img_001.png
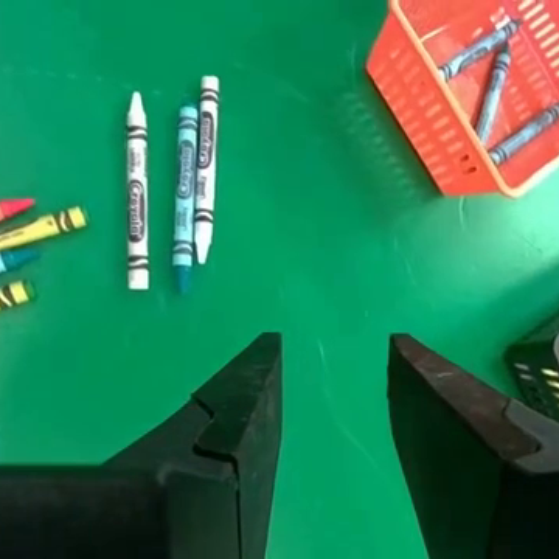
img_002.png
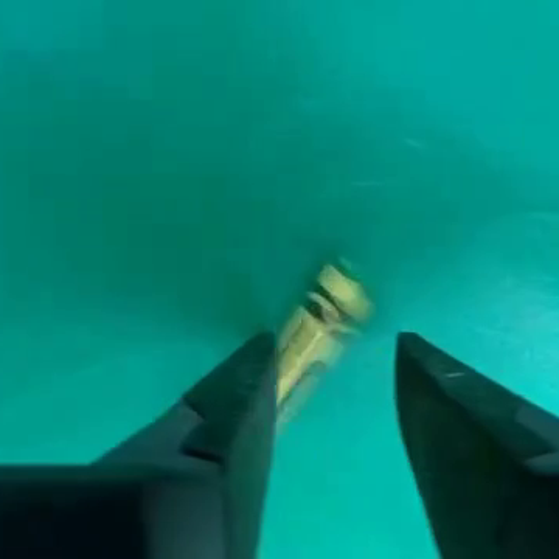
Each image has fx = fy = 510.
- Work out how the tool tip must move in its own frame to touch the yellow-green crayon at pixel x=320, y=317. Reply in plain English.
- Travel 6mm left, 6mm up and 11mm forward.
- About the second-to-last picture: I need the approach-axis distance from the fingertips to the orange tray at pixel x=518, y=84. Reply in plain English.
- It's 250mm.
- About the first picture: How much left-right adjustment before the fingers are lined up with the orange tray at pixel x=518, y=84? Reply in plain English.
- Something like 130mm right.
